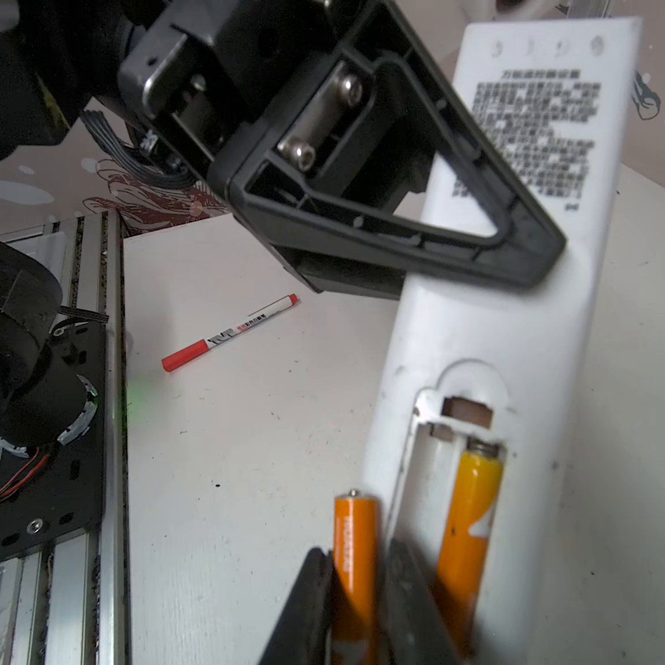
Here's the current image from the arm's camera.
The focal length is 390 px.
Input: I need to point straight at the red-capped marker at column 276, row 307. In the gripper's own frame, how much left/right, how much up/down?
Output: In gripper coordinates, pointing the fingers straight at the red-capped marker at column 276, row 307 calls for a shift of 8.0 centimetres to the left and 6.5 centimetres down.
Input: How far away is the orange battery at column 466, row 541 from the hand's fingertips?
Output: The fingertips are 2.8 centimetres from the orange battery at column 466, row 541.
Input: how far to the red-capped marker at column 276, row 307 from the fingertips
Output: Something like 33.0 centimetres.
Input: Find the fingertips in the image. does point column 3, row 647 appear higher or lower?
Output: In the image, point column 3, row 647 appears lower than the fingertips.
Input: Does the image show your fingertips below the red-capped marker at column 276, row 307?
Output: Yes.
